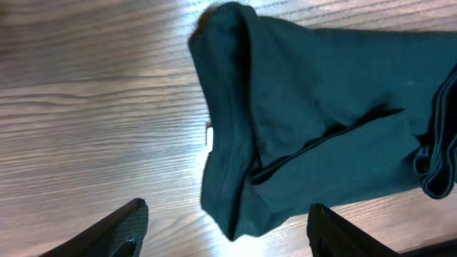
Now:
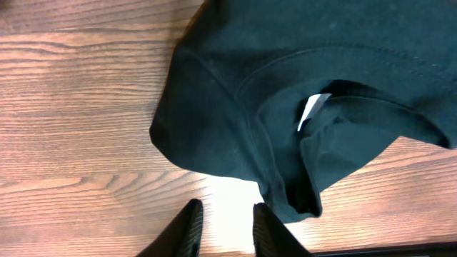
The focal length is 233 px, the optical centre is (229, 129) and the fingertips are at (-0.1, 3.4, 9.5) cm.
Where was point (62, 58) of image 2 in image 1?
[70, 110]
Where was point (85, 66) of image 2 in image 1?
[97, 116]
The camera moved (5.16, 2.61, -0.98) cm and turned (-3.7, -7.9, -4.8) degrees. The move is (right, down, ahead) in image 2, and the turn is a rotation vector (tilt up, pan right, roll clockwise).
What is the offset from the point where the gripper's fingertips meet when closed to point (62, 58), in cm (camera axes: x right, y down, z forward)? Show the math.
Match in image 1: (70, 110)
Lens distortion: small
Corrected for the turn = (70, 110) rotated by (3.7, 7.9, 4.8) degrees = (115, 86)
Shift in x = 115 - 62 = 53 px
Pixels from centre = 115 - 229 = -114 px
Depth = (focal length * move right - pixels from centre * move ahead) / shift = (233 * 5.16 - (-114) * (-0.98)) / 53 = (1202.28 - 111.72) / 53 = 1090.56 / 53 = 20.6 cm
Right of the camera ≈ -15.0 cm
Down from the camera ≈ -6.3 cm
From the fingertips = (right, down, depth) - fingertips = (-15.0, -6.3, 20.6) - (-0.1, 3.4, 9.5) = (-14.9, -9.7, 11.1) cm
Would closing now pinch that exact spot? no
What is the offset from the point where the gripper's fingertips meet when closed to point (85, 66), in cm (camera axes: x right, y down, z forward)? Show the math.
Match in image 1: (97, 116)
Lens distortion: small
Corrected for the turn = (97, 116) rotated by (3.7, 7.9, 4.8) degrees = (138, 93)
Shift in x = 138 - 85 = 53 px
Pixels from centre = 138 - 229 = -91 px
Depth = (focal length * move right - pixels from centre * move ahead) / shift = (233 * 5.16 - (-91) * (-0.98)) / 53 = (1202.28 - 89.18) / 53 = 1113.1 / 53 = 21.0 cm
Right of the camera ≈ -13.2 cm
Down from the camera ≈ -5.7 cm
From the fingertips = (right, down, depth) - fingertips = (-13.2, -5.7, 21.0) - (-0.1, 3.4, 9.5) = (-13.1, -9.1, 11.5) cm
Would closing now pinch that exact spot? no
